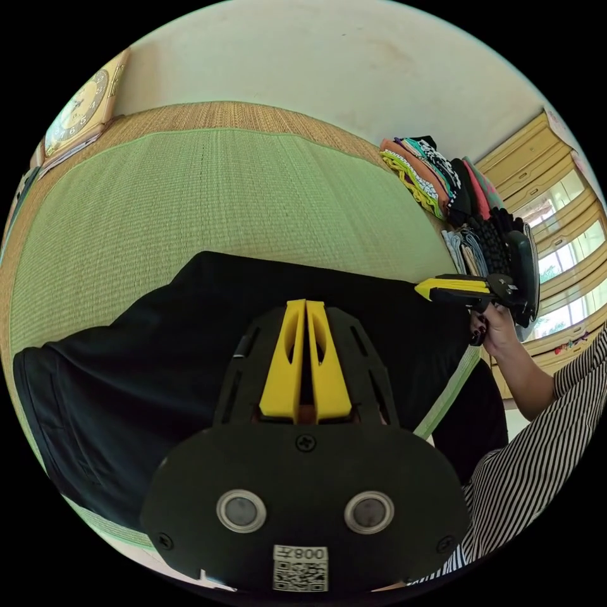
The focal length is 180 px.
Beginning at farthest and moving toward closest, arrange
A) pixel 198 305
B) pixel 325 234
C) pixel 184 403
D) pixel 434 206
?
pixel 434 206
pixel 325 234
pixel 198 305
pixel 184 403

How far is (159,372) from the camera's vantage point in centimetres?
12.9

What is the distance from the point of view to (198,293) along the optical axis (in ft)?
0.542

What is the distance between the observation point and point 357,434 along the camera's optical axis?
0.049m

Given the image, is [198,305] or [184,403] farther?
[198,305]

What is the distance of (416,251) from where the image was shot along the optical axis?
41.1cm

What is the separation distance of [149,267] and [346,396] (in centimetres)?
24.4

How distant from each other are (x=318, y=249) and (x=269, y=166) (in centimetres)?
21.5

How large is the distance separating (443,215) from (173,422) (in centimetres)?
101.9

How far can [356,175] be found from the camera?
1.335 ft

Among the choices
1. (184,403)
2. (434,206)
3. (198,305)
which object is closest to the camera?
(184,403)

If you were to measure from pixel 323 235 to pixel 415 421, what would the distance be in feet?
1.175

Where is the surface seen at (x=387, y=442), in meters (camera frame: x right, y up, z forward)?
(0.027, -0.044, 0.045)

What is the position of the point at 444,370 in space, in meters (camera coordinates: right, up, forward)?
(0.306, -0.134, 0.305)

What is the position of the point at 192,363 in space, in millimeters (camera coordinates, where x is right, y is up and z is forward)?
(-110, -52, 147)

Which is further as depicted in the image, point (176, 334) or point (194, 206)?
point (194, 206)

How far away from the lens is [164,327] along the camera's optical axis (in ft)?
0.466

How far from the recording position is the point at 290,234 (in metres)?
0.255

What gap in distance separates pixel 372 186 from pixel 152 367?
60.9cm

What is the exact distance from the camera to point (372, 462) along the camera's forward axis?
0.040 metres

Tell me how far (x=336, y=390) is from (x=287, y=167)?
16.08 inches

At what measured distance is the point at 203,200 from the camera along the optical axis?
213mm

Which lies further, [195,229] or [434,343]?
[434,343]
